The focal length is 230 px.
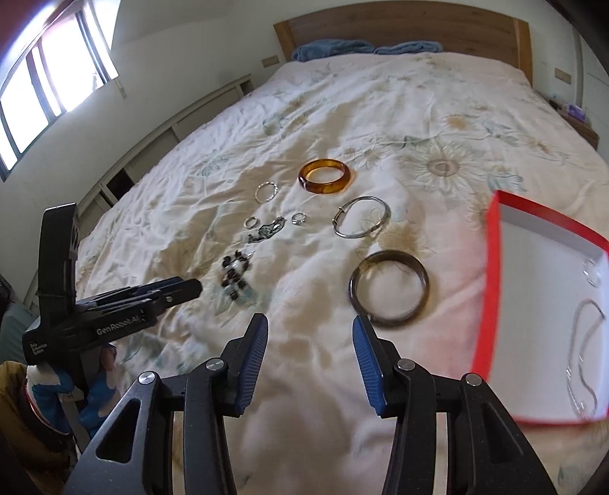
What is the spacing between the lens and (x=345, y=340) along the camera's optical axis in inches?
7.63

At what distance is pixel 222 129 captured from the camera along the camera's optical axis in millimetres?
729

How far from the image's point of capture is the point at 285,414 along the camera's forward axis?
6.25 inches

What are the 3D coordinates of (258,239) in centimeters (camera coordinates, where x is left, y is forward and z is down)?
(6.7, 29.9, -2.6)

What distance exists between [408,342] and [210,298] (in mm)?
216

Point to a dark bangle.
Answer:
(388,288)

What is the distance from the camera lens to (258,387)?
17.5cm

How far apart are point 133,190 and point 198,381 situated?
93.3 cm

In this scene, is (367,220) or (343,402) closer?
(343,402)

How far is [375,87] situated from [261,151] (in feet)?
1.525

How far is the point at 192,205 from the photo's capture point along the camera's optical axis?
384 millimetres

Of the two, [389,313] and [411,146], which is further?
[411,146]

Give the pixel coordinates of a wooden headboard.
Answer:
[400,30]

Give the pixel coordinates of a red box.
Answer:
(540,320)

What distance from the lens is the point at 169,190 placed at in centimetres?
49.4

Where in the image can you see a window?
[45, 76]

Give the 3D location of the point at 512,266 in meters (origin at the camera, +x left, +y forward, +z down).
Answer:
(-0.202, 0.170, 0.007)

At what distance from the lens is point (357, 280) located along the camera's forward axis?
22.0 centimetres

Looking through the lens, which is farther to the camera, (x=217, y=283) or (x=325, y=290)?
(x=217, y=283)

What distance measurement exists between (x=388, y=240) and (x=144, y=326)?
0.232 meters

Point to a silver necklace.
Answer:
[582, 361]

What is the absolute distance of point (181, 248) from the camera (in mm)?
310
